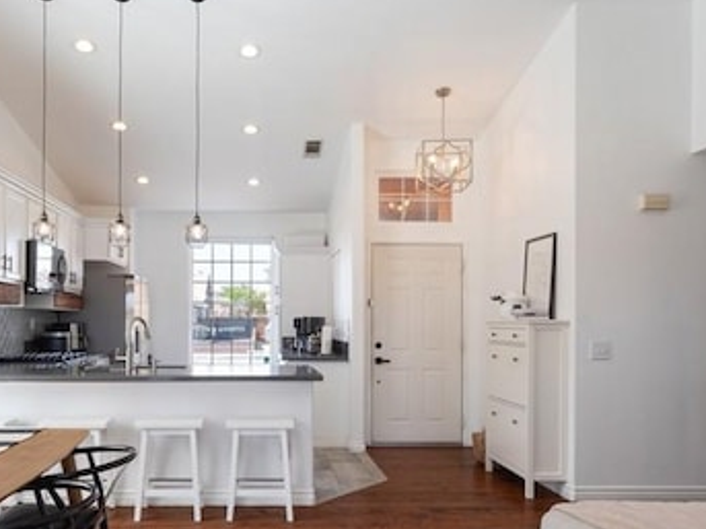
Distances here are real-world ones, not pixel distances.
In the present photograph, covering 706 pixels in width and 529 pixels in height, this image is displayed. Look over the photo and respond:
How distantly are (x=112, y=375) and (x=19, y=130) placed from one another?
3179 mm

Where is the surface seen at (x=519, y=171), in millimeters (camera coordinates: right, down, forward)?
(1396, -771, 5446)

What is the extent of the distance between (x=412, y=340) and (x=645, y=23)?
3.18 m

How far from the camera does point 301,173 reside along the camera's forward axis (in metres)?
6.85

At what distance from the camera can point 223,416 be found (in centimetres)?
387

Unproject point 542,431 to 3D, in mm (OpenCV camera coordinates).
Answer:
(1365, 1245, 4444)

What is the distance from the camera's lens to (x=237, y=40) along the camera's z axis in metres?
4.72

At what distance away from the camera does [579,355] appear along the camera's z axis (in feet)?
14.3

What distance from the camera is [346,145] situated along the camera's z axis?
6.24 metres

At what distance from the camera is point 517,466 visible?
14.8 feet

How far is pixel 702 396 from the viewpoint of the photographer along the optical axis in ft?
14.5

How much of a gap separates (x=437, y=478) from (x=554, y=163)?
2.61 m

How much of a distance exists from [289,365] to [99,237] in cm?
337

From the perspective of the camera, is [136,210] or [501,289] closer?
[501,289]

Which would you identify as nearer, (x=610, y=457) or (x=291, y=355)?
(x=610, y=457)

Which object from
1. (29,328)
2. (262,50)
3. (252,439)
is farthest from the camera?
(29,328)

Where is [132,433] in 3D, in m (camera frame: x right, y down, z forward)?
(-1.52, 1.16, 3.77)

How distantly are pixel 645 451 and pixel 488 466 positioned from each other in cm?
119

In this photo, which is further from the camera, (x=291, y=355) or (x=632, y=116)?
(x=291, y=355)

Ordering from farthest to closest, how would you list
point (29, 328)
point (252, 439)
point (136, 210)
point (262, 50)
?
point (136, 210) > point (29, 328) > point (262, 50) > point (252, 439)

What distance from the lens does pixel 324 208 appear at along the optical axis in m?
7.79

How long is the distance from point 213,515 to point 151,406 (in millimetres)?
848

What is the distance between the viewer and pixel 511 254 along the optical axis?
18.1 ft
